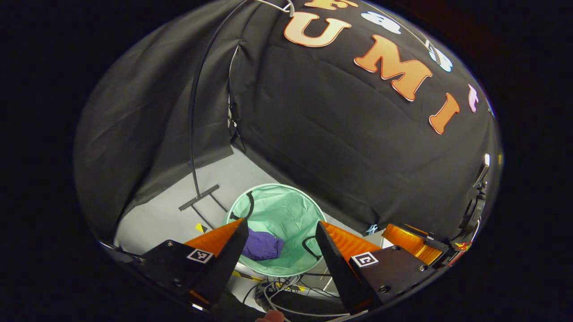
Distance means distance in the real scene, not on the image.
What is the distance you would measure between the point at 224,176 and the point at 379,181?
110.3cm

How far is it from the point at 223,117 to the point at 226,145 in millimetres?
269

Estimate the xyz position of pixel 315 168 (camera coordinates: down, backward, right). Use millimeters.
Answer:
(42, -986, 207)

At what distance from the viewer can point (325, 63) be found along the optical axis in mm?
520

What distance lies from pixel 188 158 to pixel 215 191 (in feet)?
1.09

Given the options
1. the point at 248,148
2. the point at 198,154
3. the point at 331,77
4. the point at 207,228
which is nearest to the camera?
the point at 331,77

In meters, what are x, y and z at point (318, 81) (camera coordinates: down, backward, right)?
(-0.477, -0.609, 0.165)

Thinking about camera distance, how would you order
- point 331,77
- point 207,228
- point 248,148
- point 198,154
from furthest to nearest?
point 248,148, point 198,154, point 207,228, point 331,77

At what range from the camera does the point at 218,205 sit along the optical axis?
2.739 feet

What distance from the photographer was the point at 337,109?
2.193 feet

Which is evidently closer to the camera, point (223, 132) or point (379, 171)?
point (379, 171)

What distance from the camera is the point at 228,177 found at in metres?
1.01

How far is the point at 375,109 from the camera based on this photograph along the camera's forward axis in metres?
0.57

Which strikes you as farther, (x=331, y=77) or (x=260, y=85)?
(x=260, y=85)

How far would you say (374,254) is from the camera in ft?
0.22

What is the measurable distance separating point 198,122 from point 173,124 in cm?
17.5

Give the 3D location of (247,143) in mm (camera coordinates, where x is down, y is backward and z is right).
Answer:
(-186, -1145, -319)

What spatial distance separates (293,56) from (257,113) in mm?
493

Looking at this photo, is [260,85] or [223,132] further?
[223,132]

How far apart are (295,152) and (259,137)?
11.94 inches

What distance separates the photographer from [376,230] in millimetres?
916

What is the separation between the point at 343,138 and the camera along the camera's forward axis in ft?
2.49

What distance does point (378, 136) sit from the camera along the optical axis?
0.65 meters
